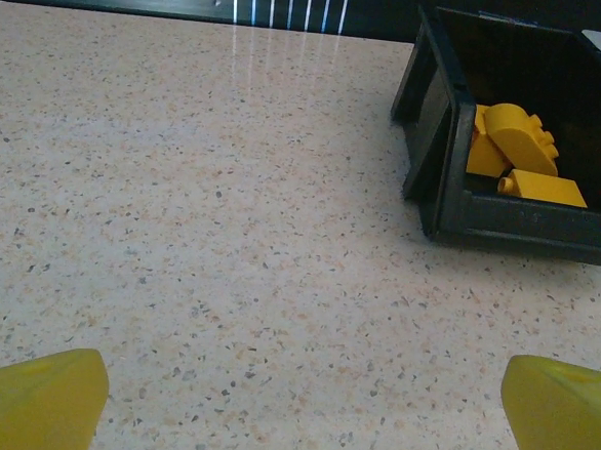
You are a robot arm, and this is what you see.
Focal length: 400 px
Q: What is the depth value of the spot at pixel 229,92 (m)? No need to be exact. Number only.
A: 0.31
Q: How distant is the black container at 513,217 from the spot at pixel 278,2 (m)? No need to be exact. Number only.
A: 0.32
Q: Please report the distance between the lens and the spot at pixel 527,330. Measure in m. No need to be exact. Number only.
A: 0.20
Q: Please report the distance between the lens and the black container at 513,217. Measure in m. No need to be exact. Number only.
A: 0.20
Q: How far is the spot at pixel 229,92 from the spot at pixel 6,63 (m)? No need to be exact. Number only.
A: 0.17
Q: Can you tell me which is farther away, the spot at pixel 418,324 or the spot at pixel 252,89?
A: spot at pixel 252,89
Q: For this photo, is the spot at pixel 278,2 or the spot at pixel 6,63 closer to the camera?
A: spot at pixel 6,63
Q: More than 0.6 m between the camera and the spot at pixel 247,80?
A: No
